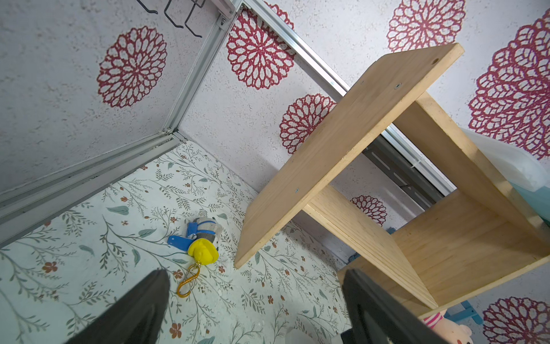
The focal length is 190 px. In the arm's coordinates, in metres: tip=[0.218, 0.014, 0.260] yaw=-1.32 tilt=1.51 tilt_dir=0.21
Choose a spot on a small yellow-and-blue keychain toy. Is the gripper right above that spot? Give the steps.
Small yellow-and-blue keychain toy: pixel (199, 242)
Where the gripper would land: below the picture
Error right in the picture ≈ 0.029 m
Error up in the picture ≈ 0.186 m
Picture right, in the arm's axes = (cos(yaw), sin(yaw)) = (cos(-1.32), sin(-1.32)) = (0.248, -0.969)
Picture up, in the arm's axes = (-sin(yaw), cos(yaw)) = (0.969, 0.248)
Move = error right × picture right + error up × picture up = 0.029 × (0.248, -0.969) + 0.186 × (0.969, 0.248) = (0.187, 0.018) m
Target = tip + move = (0.218, 0.014) + (0.187, 0.018) = (0.405, 0.032) m
Length of the move = √(0.187² + 0.018²) = 0.188 m
Lined up (within 0.02 m)? 0.188 ≥ 0.02, so no
